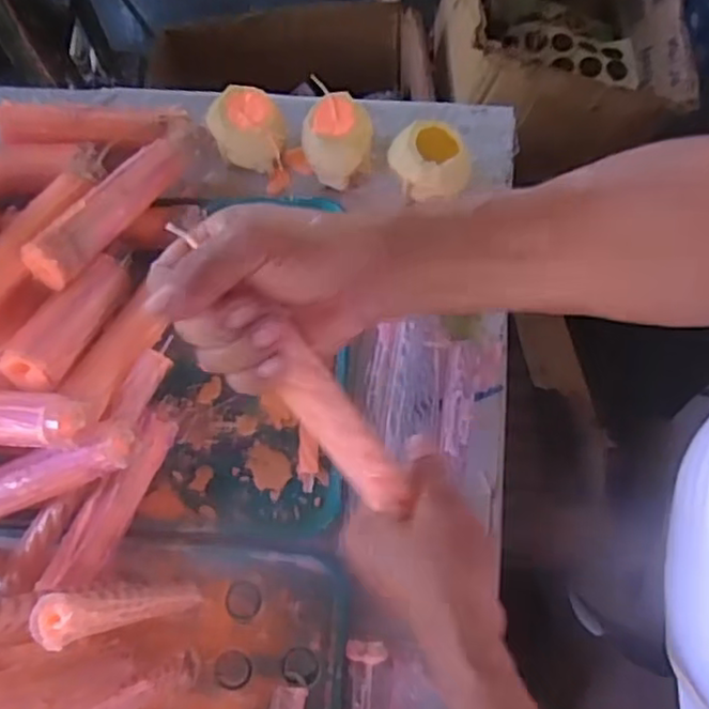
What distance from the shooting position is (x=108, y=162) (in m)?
0.795

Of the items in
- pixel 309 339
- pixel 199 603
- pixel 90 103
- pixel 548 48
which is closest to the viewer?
pixel 309 339

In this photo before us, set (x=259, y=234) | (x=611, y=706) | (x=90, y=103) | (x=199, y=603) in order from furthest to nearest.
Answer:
1. (x=90, y=103)
2. (x=199, y=603)
3. (x=611, y=706)
4. (x=259, y=234)

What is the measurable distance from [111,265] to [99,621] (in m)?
0.375

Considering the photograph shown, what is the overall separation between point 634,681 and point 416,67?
1.009 meters

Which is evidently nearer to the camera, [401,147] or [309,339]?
[309,339]

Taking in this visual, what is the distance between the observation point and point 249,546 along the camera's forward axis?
0.673m

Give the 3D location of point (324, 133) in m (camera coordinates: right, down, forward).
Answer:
(-0.030, -0.220, 0.716)

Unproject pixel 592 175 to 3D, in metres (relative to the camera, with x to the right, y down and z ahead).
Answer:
(0.128, -0.096, 0.389)

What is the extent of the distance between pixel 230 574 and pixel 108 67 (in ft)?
4.470

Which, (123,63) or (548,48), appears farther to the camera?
(123,63)

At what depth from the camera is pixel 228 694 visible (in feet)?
2.115

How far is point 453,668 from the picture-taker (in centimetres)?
37.0

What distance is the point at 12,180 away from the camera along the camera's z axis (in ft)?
2.499

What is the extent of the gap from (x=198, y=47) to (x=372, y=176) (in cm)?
56.4

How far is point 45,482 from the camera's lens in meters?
0.612

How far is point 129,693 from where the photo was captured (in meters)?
0.503

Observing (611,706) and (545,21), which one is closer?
(611,706)

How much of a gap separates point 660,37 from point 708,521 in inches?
39.90

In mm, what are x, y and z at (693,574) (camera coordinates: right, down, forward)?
(161, 105, 339)

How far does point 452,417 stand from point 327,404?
0.308 m

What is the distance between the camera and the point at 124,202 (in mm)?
705

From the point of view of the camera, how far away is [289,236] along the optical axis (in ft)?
1.155
